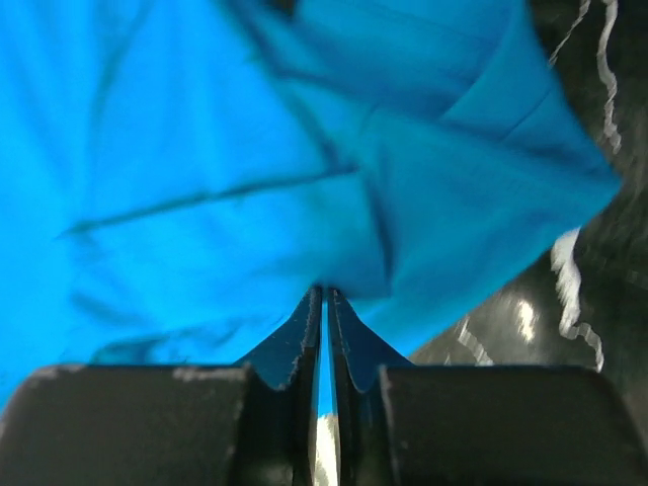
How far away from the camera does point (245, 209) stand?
0.497 ft

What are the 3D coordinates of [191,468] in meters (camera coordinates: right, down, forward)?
(-0.010, 0.017, 0.029)

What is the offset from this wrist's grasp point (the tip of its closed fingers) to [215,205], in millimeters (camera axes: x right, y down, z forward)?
(-42, -36, 6)

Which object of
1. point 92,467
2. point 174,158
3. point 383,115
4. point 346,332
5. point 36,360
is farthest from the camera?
point 36,360

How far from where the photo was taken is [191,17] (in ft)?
0.429

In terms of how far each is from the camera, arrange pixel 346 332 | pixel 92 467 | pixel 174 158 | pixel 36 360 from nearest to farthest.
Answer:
1. pixel 92 467
2. pixel 346 332
3. pixel 174 158
4. pixel 36 360

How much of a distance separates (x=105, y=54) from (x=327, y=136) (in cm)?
9.0

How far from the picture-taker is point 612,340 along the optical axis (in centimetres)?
13.2

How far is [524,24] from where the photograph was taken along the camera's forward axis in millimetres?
107

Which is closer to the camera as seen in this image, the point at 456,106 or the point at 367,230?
the point at 456,106

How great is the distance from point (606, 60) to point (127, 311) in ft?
0.679

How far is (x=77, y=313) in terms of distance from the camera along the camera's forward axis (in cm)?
19.7

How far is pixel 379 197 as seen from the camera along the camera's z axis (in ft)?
0.446

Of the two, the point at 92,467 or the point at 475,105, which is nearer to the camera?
the point at 92,467

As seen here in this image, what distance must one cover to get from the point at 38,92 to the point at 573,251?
0.681ft

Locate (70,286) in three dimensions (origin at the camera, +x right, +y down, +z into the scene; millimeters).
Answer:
(-127, 19, 193)

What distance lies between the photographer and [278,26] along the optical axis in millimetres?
126

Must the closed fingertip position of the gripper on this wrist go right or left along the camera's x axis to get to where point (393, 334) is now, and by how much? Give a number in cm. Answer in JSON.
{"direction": "right", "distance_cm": 2.7}

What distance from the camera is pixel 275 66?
0.130 meters

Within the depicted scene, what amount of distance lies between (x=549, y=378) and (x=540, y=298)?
0.116m

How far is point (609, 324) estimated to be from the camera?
13.0 cm

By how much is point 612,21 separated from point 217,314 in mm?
168

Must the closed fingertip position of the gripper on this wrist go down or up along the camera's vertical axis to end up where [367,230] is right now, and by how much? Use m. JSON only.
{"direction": "up", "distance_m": 0.025}

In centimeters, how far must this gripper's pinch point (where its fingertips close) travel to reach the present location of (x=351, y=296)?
1.1

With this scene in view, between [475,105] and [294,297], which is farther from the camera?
[294,297]

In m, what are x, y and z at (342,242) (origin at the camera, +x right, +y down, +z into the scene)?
(0.005, -0.002, 0.144)

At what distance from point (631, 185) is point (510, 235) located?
3.5cm
